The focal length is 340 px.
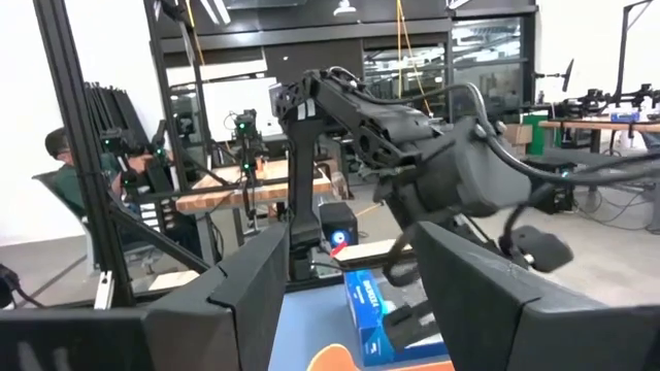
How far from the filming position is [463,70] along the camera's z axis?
4.896 metres

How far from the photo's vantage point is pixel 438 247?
0.088 metres

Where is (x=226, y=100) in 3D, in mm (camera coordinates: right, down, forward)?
(-1279, -1033, 4216)

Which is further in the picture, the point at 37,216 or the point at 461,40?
the point at 461,40

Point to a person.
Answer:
(72,175)

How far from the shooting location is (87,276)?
2.720 metres

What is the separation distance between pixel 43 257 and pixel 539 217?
4.760m

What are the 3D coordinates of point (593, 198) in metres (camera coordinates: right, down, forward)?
(2.554, 0.154, 3.181)

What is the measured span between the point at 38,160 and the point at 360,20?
13.649ft

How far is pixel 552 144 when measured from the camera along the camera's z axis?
3398 millimetres

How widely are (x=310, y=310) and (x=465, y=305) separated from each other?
581 millimetres

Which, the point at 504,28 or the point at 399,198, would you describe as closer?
the point at 399,198

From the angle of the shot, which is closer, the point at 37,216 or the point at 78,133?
the point at 78,133

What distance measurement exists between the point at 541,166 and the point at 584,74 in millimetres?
1367

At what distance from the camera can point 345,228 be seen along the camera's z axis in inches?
85.48

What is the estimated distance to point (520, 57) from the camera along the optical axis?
16.306 feet

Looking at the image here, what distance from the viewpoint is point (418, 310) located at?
30.9cm

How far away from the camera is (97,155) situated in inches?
23.43
